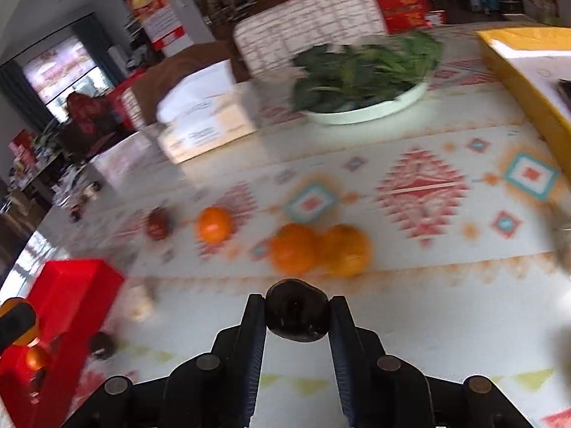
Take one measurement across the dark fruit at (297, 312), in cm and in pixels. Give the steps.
Physical size ≈ 2.4 cm
Edge pixels: (297, 279), (297, 341)
Apparent size = 341 − 279 = 62 px
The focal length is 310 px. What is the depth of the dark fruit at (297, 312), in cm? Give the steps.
Distance from the camera = focal length × physical size / apparent size = 310 × 2.4 / 62 = 12.0 cm
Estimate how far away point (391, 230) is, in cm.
20.7
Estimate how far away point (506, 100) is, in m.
0.244
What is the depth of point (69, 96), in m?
2.700
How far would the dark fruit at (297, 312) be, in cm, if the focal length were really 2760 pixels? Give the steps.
Distance from the camera = focal length × physical size / apparent size = 2760 × 2.4 / 62 = 106.8 cm
